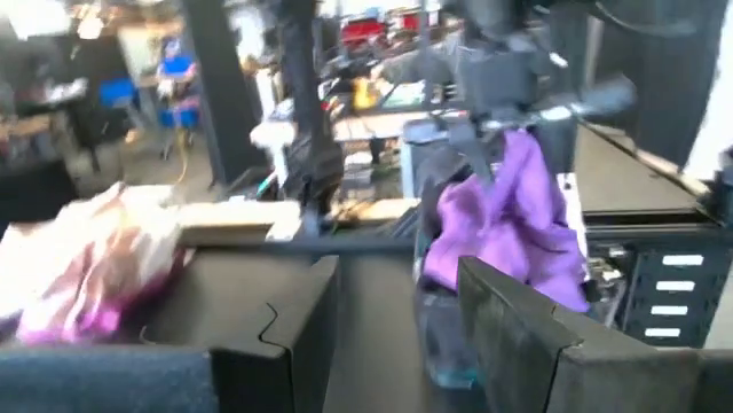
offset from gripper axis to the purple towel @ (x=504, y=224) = right by 10 centimeters, down by 6 centimeters
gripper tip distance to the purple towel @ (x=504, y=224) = 22 centimeters
